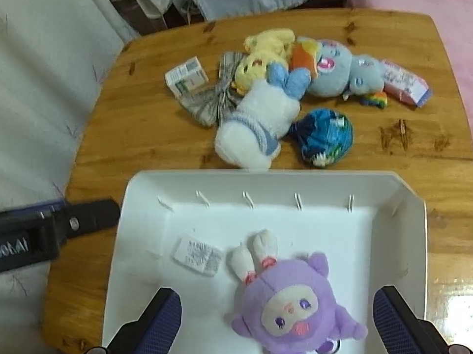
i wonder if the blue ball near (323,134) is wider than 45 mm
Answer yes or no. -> yes
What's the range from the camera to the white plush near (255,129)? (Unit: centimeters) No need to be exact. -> 34
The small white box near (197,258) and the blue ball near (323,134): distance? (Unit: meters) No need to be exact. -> 0.21
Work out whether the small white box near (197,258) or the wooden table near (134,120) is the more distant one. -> wooden table
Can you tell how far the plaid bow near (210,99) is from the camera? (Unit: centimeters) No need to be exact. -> 40
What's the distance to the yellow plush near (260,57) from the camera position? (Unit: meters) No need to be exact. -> 0.37
